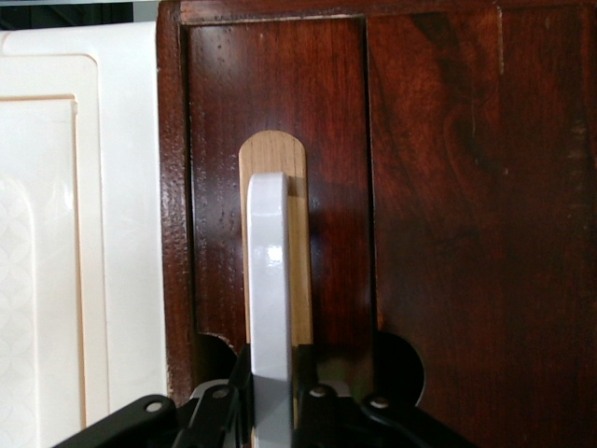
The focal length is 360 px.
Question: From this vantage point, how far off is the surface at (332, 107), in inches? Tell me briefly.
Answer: Looks like 6.3 in.

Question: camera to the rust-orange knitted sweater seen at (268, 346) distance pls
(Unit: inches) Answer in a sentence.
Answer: I'd need a view that shows the rust-orange knitted sweater, and this one doesn't.

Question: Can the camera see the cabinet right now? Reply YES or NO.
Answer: YES

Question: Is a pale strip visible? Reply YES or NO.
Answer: YES

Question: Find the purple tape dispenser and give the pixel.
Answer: I don't see a purple tape dispenser.

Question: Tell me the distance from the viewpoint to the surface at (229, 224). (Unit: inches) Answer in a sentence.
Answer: It's 6.4 in away.

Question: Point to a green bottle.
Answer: I can't tell, because I don't see any green bottle.

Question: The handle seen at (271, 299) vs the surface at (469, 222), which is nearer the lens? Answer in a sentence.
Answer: I'd say the handle seen at (271, 299).

